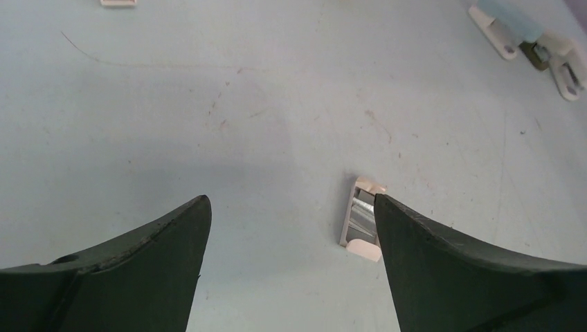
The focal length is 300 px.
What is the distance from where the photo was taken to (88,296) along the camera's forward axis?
0.061 meters

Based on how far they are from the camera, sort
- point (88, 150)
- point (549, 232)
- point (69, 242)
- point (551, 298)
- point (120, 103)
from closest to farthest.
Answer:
point (551, 298), point (69, 242), point (88, 150), point (120, 103), point (549, 232)

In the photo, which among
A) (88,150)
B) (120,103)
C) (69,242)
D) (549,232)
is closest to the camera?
(69,242)

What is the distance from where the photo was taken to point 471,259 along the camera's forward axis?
0.229 ft

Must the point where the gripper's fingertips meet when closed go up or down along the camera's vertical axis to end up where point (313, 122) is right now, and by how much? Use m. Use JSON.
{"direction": "up", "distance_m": 0.059}

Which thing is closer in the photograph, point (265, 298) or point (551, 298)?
point (551, 298)

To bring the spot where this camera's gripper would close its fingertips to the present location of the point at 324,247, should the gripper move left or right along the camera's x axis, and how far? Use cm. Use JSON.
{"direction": "right", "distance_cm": 2.5}

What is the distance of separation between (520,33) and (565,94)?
0.134 metres

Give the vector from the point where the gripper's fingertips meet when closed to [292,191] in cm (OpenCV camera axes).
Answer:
(0.0, 0.2, 9.4)

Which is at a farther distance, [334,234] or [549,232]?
[549,232]

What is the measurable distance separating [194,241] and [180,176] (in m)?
0.105

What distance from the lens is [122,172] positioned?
0.206 m

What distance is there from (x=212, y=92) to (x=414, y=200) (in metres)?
0.211

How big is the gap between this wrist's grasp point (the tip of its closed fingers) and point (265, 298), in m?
0.093

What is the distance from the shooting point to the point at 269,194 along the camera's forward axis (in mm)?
236

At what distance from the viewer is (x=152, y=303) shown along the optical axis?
3.48 inches

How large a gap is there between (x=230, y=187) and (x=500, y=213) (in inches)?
11.21

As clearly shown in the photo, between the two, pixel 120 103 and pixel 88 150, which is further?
pixel 120 103

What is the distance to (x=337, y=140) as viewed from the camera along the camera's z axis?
28.0 cm

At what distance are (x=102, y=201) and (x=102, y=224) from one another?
0.015 meters

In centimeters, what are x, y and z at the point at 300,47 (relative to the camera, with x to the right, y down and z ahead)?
(0.5, -12.6, 31.2)

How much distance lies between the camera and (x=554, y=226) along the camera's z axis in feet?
1.102

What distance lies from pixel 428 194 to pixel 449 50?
0.236m

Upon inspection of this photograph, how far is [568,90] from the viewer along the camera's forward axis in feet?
1.520

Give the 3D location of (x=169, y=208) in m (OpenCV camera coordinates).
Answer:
(-0.087, 0.029, 0.207)

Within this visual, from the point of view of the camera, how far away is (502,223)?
1.016 ft

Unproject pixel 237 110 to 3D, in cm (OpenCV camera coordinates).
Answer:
(-5.0, -4.9, 25.6)
